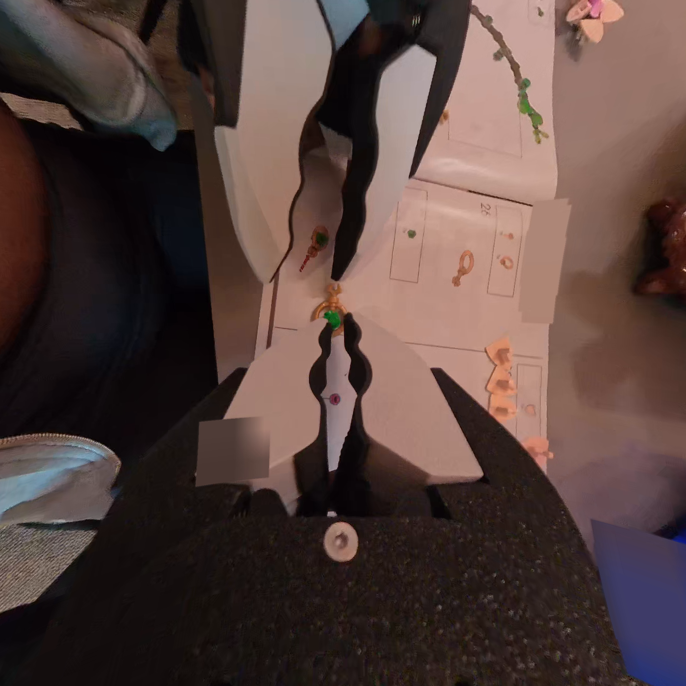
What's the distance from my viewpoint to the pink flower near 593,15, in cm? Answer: I'd say 20.0 cm.
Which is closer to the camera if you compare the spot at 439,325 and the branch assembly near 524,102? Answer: The spot at 439,325 is in front.
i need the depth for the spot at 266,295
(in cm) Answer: Approximately 15.2 cm.
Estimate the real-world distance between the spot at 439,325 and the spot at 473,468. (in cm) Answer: I get 11.4 cm.
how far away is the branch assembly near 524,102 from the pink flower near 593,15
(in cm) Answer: My estimate is 8.3 cm.
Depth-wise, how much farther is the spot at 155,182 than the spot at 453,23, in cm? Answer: Approximately 16.0 cm.
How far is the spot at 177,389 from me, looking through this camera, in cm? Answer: Roughly 25.6 cm from the viewpoint.
